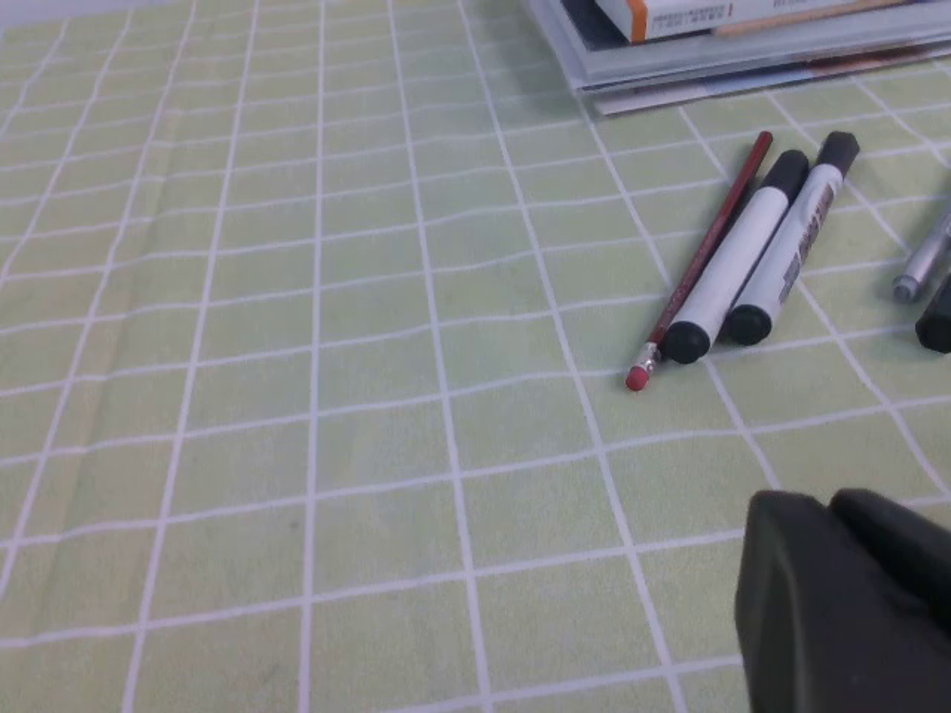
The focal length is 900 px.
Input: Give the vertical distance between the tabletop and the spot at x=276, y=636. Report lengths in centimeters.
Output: 0.0 cm
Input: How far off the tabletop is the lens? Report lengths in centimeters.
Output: 21.9 cm
